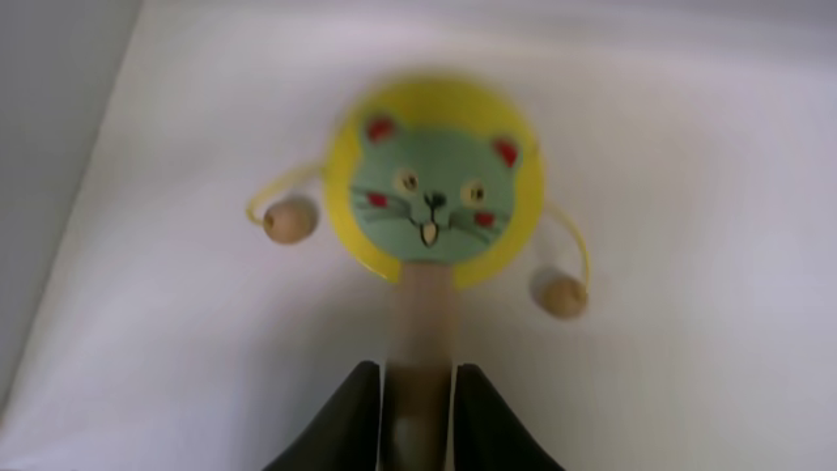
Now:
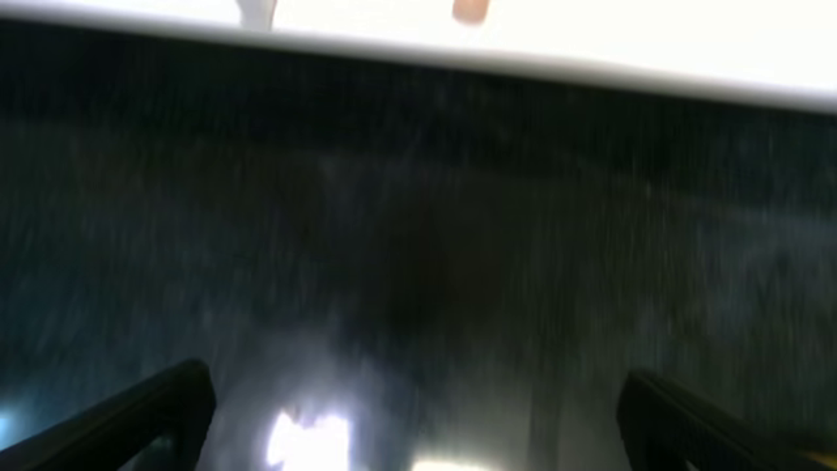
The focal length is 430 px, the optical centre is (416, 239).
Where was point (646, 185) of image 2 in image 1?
out of view
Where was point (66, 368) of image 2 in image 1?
out of view
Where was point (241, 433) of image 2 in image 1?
out of view
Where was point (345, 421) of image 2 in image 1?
out of view
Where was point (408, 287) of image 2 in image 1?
out of view
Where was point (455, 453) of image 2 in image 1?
out of view
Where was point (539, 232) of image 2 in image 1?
out of view
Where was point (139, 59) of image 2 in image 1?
out of view
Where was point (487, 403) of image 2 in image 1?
out of view
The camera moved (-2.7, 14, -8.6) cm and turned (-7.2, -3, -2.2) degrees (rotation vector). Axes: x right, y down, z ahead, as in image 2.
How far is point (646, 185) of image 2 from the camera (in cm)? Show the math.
In image 1: out of view, so can't triangulate
Depth ~ 28.1 cm
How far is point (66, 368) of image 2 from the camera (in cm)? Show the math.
In image 1: out of view, so can't triangulate
Depth ~ 25.0 cm
